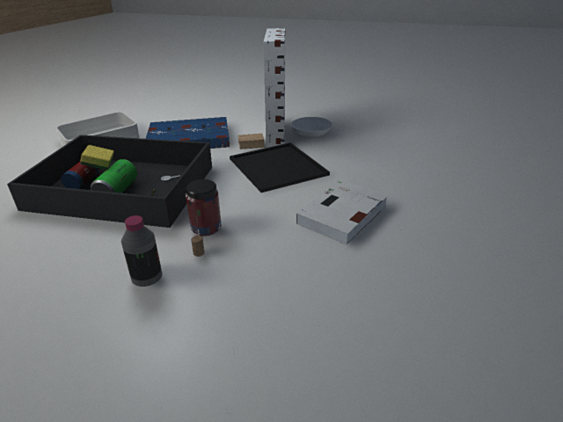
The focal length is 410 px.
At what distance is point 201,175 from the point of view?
1.06 meters

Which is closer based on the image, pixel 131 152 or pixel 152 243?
pixel 152 243

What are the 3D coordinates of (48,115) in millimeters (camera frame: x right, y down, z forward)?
(-898, -369, 1530)

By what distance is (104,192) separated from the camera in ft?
2.90

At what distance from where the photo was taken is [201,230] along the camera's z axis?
2.823ft

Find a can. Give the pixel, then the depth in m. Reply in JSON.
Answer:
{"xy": [116, 178], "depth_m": 0.973}

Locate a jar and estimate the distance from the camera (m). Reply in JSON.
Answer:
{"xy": [203, 207], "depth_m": 0.829}

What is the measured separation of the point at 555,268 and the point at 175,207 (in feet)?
2.48

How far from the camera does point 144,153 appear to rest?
3.784 ft

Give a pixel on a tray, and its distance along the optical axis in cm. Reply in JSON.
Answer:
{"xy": [278, 167], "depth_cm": 113.8}

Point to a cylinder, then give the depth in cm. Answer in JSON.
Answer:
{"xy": [197, 245], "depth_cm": 80.1}

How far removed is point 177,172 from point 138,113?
0.55 metres

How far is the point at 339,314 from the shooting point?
2.274 ft

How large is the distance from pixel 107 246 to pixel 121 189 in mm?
193

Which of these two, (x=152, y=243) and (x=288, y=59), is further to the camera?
(x=288, y=59)

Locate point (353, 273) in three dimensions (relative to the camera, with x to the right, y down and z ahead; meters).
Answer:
(0.132, 0.117, 0.778)

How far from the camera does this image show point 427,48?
7.660 ft

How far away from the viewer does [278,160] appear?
117.5 cm

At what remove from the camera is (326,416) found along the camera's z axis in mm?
544

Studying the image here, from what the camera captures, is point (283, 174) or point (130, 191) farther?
point (283, 174)

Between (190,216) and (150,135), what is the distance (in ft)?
1.71
